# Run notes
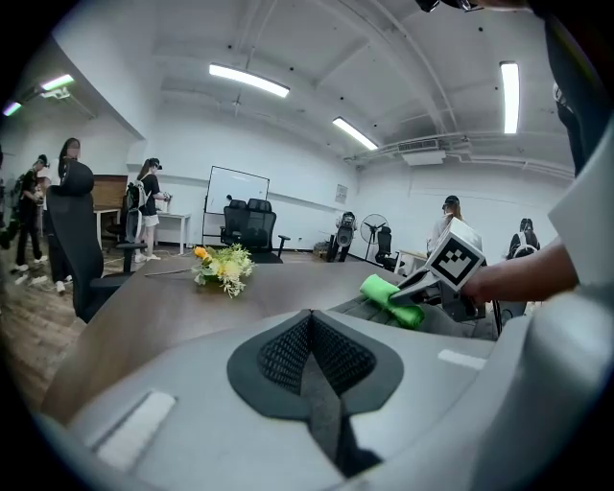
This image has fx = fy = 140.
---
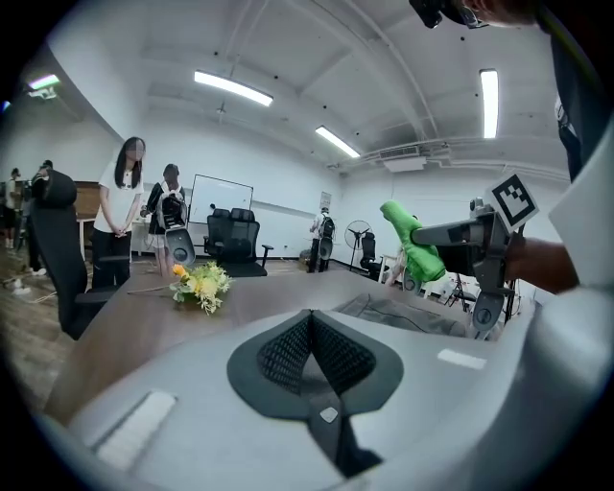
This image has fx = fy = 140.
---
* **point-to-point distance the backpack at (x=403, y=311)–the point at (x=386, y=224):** 12.0 ft
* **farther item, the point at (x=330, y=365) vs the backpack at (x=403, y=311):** the backpack at (x=403, y=311)
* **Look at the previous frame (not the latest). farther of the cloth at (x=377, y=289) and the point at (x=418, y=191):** the point at (x=418, y=191)
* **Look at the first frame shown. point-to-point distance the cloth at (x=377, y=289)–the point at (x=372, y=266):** 2.2 ft
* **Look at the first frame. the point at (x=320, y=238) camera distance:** 13.9 ft
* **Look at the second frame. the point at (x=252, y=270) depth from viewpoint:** 5.1 ft
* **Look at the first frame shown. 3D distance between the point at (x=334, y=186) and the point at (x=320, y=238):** 5.1 ft
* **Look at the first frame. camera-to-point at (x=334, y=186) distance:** 13.2 ft
